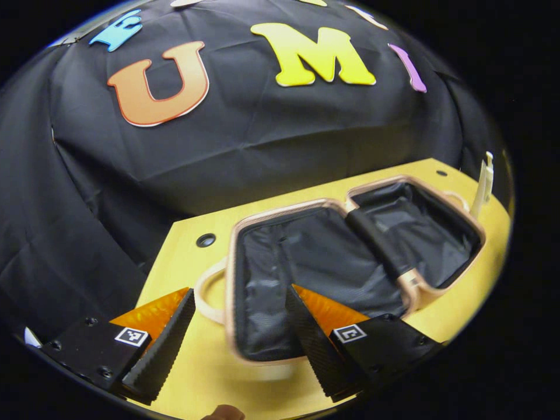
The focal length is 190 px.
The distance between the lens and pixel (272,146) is 45.1 centimeters.
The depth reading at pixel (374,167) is 55.2 centimeters.
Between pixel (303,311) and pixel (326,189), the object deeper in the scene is pixel (326,189).
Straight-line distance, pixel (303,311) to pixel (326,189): 47.9 centimeters.
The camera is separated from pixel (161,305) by 8.7 centimeters.
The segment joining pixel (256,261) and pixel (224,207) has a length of 29.3 centimeters.
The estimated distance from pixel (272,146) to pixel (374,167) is 35.6 centimeters.
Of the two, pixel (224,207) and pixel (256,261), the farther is pixel (224,207).
